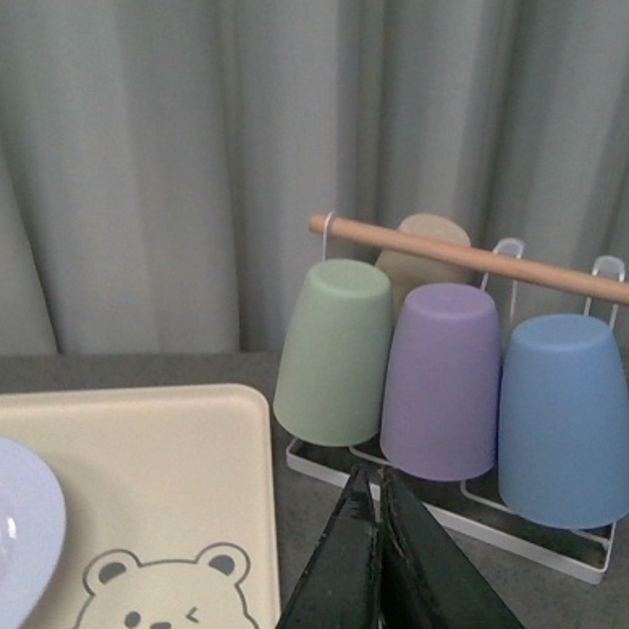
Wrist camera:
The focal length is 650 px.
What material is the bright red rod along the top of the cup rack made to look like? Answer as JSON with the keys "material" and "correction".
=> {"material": "wood", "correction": "The rod is not bright red; it is a light brown wood colour."}
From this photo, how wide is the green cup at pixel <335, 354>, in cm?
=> 6.8 cm.
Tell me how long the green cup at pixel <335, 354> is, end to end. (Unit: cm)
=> 12.3 cm.
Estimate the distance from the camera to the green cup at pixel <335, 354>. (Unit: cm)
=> 39.2 cm.
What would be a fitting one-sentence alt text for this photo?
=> Pastel cups sit upside down on a rack beside a cream tray decorated with a bear.
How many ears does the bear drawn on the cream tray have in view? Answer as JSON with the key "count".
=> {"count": 2}
